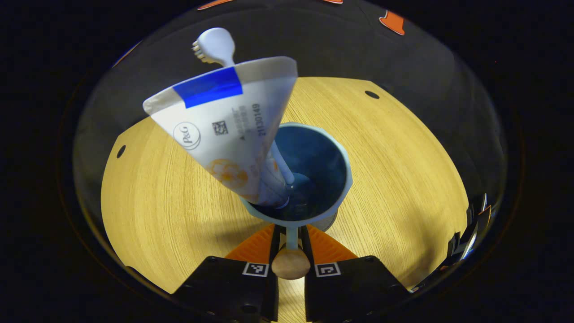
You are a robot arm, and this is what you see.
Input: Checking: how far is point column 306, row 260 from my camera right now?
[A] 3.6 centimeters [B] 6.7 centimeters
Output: [B]
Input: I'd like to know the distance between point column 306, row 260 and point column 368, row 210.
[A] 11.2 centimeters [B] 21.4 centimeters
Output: [B]
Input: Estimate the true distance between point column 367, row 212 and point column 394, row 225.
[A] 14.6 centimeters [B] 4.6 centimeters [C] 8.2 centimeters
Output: [C]
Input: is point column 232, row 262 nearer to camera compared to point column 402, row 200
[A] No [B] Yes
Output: [B]
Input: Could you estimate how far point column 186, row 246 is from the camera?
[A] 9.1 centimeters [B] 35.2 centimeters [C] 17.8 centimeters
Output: [C]
